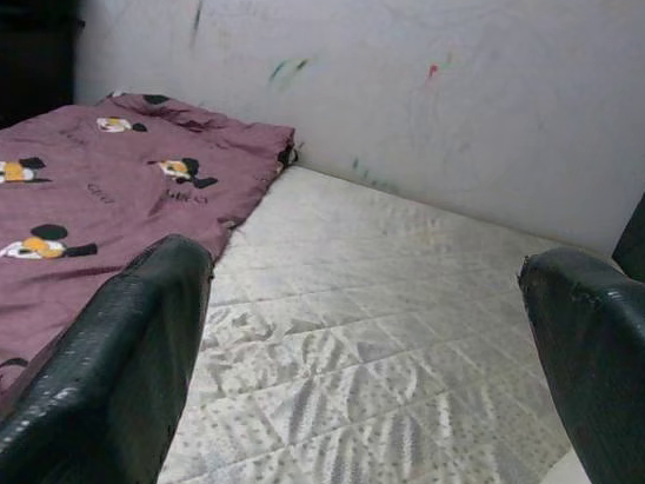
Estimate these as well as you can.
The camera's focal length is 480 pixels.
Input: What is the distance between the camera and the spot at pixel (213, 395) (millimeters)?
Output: The spot at pixel (213, 395) sits about 624 mm away.
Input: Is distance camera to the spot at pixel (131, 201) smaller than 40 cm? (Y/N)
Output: N
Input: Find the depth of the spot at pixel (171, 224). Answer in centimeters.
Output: It's 95.2 cm away.
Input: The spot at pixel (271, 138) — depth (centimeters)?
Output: About 141.6 cm from the camera.
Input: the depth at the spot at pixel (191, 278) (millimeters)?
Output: It's roughly 86 mm from the lens.
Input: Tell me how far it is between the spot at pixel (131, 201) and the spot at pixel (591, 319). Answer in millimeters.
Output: That's roughly 1027 mm.
